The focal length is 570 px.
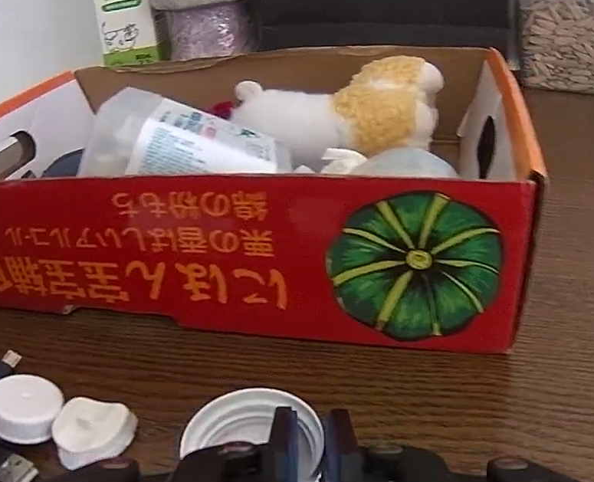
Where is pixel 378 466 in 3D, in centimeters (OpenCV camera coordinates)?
(1.4, 4.0, 9.5)

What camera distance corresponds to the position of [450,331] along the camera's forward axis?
20.1 cm

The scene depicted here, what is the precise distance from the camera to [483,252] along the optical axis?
181mm

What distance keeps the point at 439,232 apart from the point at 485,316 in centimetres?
3.8

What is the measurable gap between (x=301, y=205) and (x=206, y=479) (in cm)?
11.7

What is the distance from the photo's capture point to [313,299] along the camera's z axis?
0.684ft

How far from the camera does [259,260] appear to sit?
0.669 feet

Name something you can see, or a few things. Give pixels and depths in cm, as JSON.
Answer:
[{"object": "plastic bottle", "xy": [186, 142], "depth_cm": 22.2}, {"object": "plush toy", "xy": [371, 109], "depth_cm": 30.2}, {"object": "wide white lid", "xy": [231, 419], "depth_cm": 15.2}, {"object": "small white cap", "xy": [22, 408], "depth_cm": 18.1}, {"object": "red cardboard box", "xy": [195, 261], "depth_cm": 21.2}]

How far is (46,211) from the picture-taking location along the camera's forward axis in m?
0.217

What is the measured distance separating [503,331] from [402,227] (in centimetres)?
5.7

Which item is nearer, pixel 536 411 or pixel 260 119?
pixel 536 411

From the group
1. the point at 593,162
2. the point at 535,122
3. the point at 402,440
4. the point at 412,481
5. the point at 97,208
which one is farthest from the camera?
the point at 535,122

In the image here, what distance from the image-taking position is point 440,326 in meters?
0.201

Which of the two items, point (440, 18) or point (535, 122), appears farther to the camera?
point (440, 18)

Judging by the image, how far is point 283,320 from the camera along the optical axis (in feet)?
0.714

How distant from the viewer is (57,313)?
0.827 feet

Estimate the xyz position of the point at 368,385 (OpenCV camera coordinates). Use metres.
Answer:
(0.025, 0.051, 0.198)

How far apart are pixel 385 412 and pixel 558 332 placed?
8.4 centimetres
